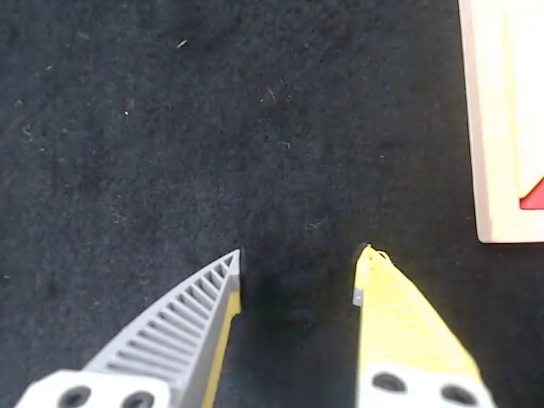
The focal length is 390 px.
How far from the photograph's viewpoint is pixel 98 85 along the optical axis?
5.57 inches

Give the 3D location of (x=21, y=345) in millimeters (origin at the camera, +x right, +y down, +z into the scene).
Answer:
(-84, 51, 135)

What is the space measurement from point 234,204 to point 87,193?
5.2 centimetres

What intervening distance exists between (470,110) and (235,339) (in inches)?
4.29

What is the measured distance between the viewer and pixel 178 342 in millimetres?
86

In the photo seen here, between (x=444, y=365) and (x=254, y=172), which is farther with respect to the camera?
(x=254, y=172)

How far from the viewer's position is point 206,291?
107 millimetres

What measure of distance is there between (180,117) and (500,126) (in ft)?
0.35

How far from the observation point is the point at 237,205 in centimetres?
13.4

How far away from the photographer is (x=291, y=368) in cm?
12.8

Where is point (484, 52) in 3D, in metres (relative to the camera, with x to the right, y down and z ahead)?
(0.072, -0.048, 0.127)

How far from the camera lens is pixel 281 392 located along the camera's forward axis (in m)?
0.13

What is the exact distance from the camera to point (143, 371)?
0.08 meters

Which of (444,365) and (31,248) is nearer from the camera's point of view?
(444,365)

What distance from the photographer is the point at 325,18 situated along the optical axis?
137mm

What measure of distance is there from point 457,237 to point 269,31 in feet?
0.32
